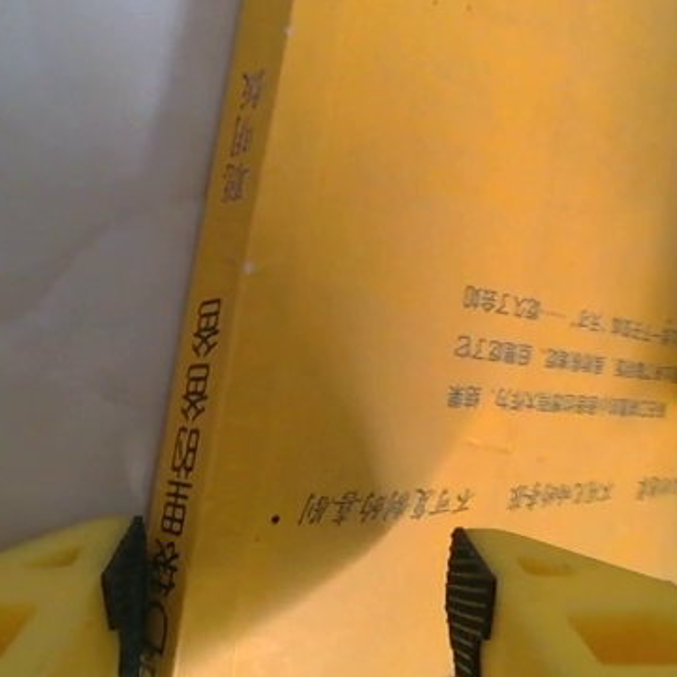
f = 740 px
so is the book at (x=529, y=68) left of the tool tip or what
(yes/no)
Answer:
No.
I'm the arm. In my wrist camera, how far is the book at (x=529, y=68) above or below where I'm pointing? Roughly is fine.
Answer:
Up by 5cm.
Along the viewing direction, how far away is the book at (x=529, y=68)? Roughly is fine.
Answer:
11cm.
